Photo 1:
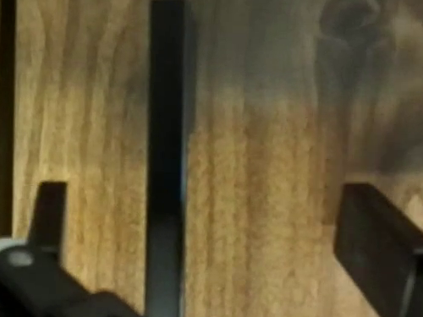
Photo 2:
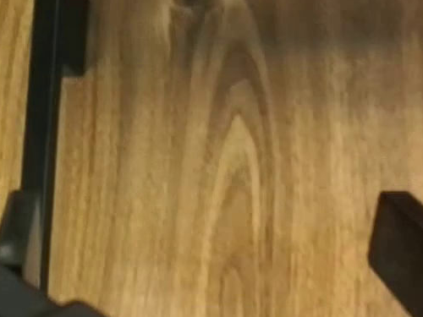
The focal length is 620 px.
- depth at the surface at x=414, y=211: 0.155 meters
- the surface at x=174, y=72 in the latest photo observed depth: 0.251 meters
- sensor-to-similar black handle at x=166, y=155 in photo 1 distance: 0.167 meters
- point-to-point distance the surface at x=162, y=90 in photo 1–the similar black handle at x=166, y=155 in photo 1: 0.018 meters
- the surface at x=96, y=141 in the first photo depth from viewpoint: 0.194 meters
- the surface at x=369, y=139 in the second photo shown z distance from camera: 0.243 meters
